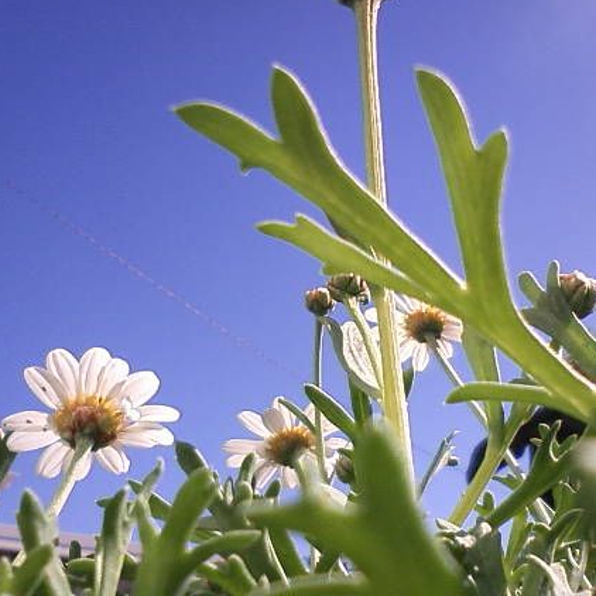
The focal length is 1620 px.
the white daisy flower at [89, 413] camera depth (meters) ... 0.286
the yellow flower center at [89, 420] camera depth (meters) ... 0.286
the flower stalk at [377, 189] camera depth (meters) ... 0.242
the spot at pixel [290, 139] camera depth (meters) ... 0.186
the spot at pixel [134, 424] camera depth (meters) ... 0.300
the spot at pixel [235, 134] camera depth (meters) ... 0.186
